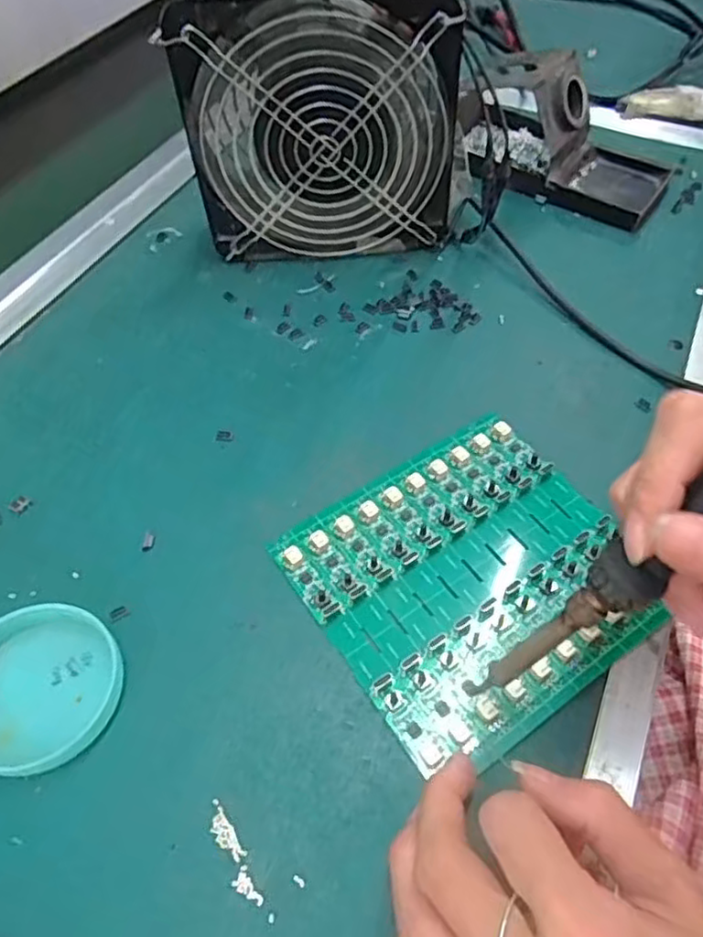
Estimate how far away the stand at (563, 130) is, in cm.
47.1
